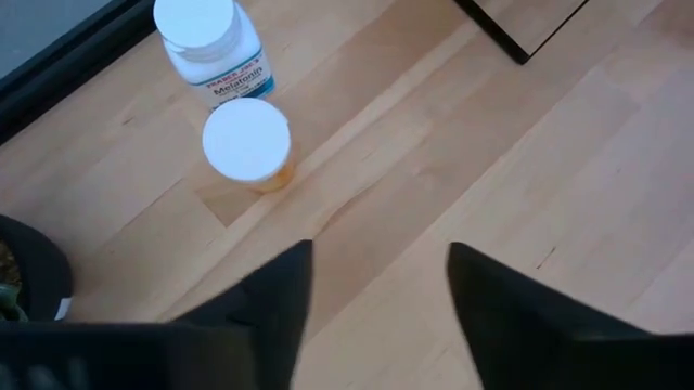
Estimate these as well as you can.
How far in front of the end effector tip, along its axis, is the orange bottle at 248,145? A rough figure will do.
8cm.

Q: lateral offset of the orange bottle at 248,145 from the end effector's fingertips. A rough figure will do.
Left 6cm.

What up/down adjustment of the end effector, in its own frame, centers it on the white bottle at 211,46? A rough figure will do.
Up 7cm.

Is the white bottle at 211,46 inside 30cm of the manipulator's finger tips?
Yes.

